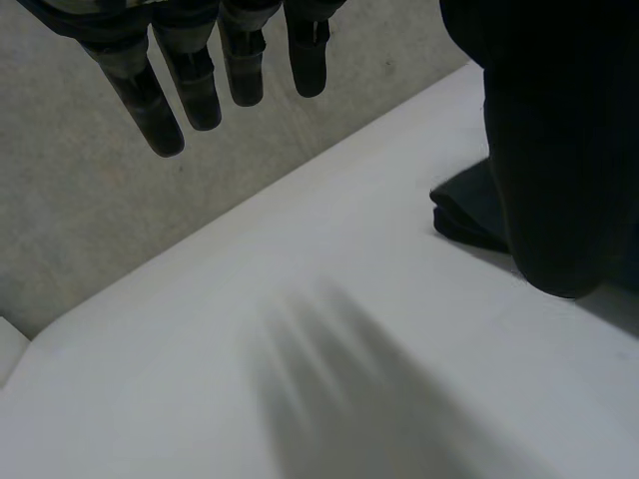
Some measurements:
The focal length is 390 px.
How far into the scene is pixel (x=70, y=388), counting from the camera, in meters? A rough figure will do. 0.43
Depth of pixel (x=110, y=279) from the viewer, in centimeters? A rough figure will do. 67
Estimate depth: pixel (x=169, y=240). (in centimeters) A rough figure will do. 68
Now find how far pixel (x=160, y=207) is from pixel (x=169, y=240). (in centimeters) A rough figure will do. 6
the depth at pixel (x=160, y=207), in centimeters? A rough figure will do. 66
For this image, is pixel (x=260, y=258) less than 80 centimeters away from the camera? Yes
